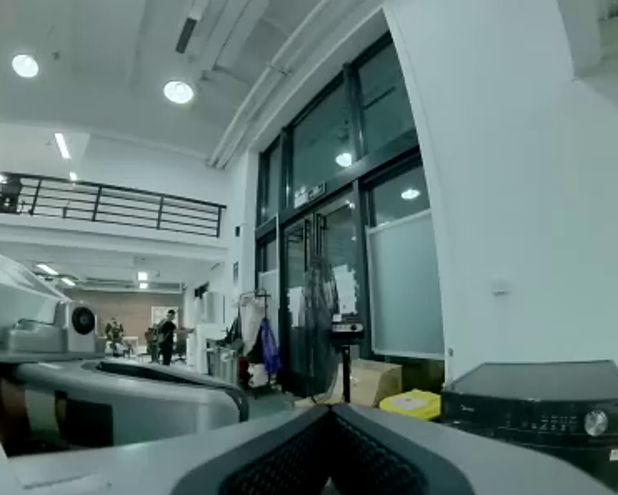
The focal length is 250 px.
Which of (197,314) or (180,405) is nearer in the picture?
(180,405)

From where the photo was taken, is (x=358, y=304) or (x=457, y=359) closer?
(x=457, y=359)

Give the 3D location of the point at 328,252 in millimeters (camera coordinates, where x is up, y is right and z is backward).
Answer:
(-57, 239, -3033)

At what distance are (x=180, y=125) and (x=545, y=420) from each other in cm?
626.0

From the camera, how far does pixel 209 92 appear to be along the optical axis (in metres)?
4.38

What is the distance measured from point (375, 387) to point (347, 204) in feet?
6.43

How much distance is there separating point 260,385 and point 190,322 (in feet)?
12.00

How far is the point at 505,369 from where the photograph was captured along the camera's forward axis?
0.79 metres

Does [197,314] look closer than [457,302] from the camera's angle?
No

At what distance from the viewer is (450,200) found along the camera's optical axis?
1.52m

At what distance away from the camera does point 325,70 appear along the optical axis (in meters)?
3.36

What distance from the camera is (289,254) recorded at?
3.81m

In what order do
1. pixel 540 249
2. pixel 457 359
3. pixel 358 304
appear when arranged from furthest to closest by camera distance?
1. pixel 358 304
2. pixel 457 359
3. pixel 540 249

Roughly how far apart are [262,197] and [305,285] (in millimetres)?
2391

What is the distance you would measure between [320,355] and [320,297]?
0.70 metres

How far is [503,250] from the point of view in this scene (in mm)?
1187

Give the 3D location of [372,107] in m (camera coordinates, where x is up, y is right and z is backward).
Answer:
(1.732, 0.737, -2.890)

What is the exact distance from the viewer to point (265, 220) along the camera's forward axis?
4.62 m

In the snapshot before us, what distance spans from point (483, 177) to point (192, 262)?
5.87m

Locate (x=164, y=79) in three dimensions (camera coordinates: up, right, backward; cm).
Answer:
(302.1, -257.6, -387.2)

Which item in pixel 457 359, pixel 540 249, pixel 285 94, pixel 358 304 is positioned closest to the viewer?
pixel 540 249

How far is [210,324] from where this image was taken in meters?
4.78

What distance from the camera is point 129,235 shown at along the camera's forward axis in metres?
4.36
